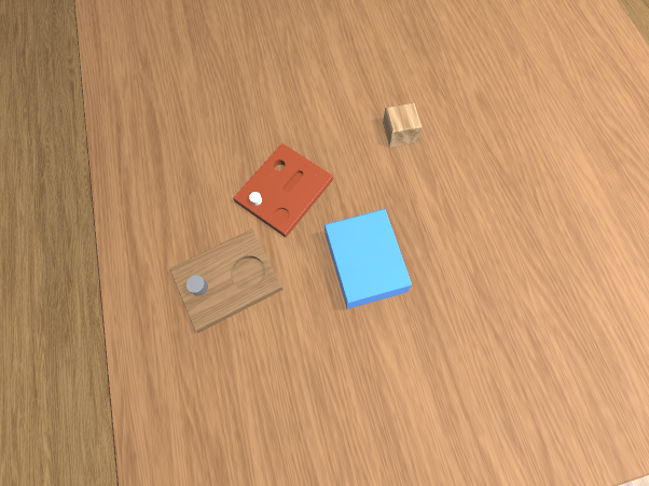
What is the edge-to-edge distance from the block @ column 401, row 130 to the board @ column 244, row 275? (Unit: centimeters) 17 centimetres.
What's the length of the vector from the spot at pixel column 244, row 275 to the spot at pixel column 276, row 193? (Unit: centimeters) 9 centimetres.
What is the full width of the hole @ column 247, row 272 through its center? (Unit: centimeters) 3 centimetres.
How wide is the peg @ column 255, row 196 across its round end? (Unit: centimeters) 1 centimetre.
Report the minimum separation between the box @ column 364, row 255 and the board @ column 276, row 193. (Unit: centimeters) 3 centimetres.
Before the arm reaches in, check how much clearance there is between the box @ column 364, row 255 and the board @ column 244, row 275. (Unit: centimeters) 5 centimetres.
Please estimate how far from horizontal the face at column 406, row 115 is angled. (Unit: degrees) 0°.
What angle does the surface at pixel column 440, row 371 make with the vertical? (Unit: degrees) 90°.
